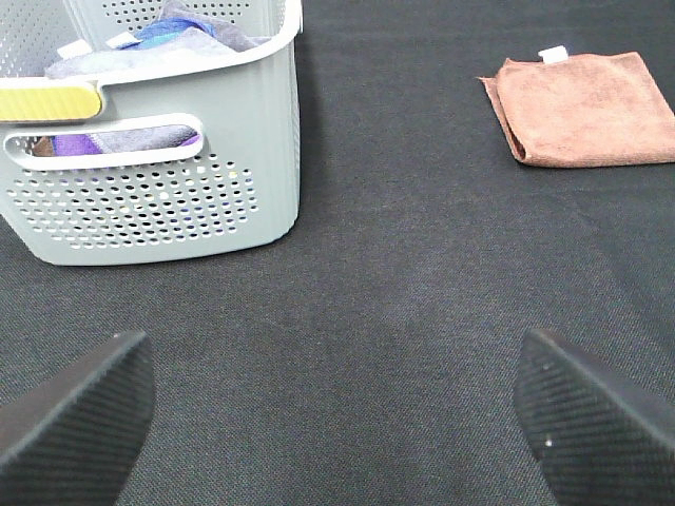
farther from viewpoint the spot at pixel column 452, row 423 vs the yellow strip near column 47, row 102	The spot at pixel column 452, row 423.
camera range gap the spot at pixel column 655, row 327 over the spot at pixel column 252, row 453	5 cm.
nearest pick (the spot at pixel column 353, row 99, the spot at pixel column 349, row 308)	The spot at pixel column 349, row 308.
